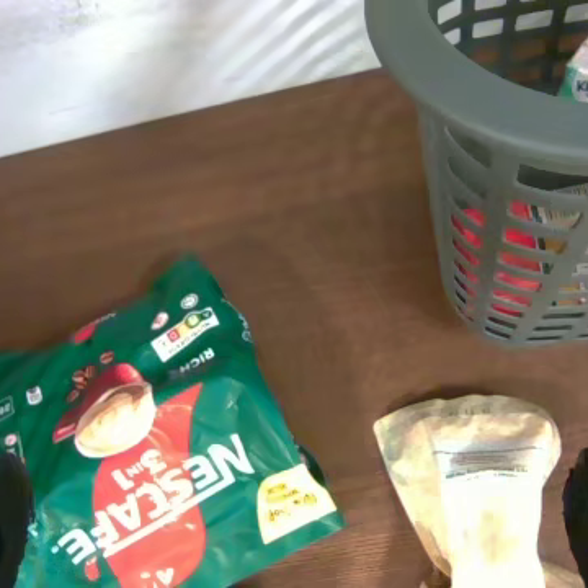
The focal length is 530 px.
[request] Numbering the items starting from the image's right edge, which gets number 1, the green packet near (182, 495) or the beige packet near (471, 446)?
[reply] the beige packet
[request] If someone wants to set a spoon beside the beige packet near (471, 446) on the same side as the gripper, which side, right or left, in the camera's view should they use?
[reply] left
